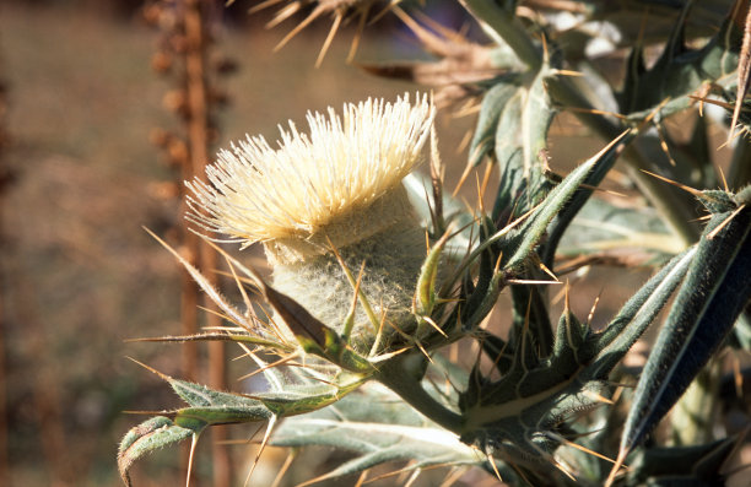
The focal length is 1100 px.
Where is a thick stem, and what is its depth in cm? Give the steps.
Pixel: (635, 163)
Endpoints: (555, 79), (698, 236)
Apparent size = √((698 − 555)² + (236 − 79)²) = 212 px
Physical size ≈ 4.7 cm
Distance = focal length × physical size ÷ apparent size = 1100 × 4.7 ÷ 212 = 24.4 cm
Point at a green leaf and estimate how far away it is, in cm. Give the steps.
Pixel: (557, 377)
Endpoints: (476, 445), (692, 254)
Apparent size = √((692 − 476)² + (445 − 254)²) = 288 px
Physical size ≈ 5.3 cm
Distance = focal length × physical size ÷ apparent size = 1100 × 5.3 ÷ 288 = 20.2 cm
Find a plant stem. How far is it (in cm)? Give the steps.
Pixel: (415, 391)
Endpoints: (387, 361), (458, 432)
Apparent size = √((458 − 387)² + (432 − 361)²) = 100 px
Physical size ≈ 1.9 cm
Distance = focal length × physical size ÷ apparent size = 1100 × 1.9 ÷ 100 = 20.9 cm
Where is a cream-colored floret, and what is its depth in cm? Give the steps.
Pixel: (312, 172)
Endpoints: (194, 221), (432, 120)
Apparent size = √((432 − 194)² + (221 − 120)²) = 259 px
Physical size ≈ 4.7 cm
Distance = focal length × physical size ÷ apparent size = 1100 × 4.7 ÷ 259 = 20.0 cm
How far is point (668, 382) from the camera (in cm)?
17.4
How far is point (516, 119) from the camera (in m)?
0.229
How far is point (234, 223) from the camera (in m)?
0.202
